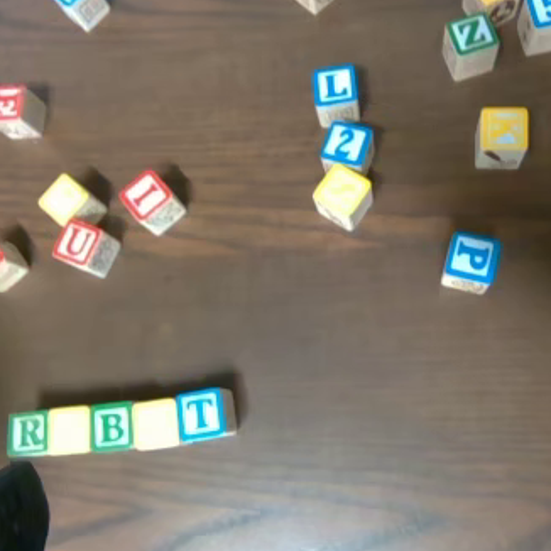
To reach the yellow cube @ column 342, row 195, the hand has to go right.
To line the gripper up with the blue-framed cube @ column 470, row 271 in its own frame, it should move 10 cm to the right and 6 cm down.
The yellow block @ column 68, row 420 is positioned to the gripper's left.
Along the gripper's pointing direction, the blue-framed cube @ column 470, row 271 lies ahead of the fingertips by 25 cm.
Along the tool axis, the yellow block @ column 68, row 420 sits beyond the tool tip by 22 cm.
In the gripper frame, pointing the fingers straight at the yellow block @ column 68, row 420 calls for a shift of 16 cm to the left and 15 cm down.
